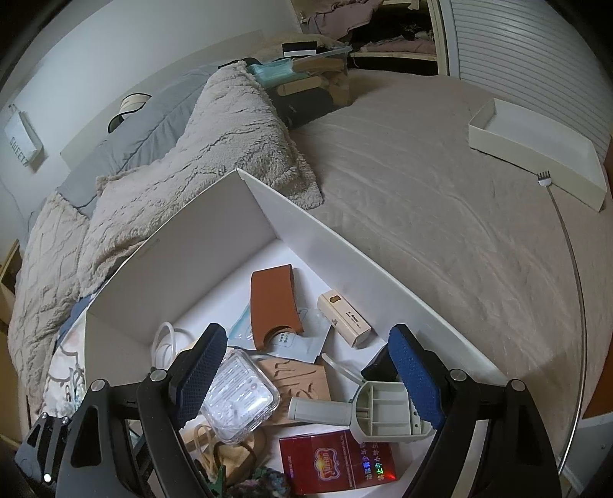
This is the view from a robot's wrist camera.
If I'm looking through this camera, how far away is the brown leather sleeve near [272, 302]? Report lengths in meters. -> 0.224 m.
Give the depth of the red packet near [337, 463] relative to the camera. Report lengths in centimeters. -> 13.2 cm.
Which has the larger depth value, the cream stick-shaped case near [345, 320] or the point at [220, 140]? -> The point at [220, 140].
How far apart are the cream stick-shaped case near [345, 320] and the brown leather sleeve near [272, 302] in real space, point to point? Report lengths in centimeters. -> 7.2 cm.
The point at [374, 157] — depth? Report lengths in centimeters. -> 39.7 cm.
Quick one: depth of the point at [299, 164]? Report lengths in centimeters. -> 35.6 cm.
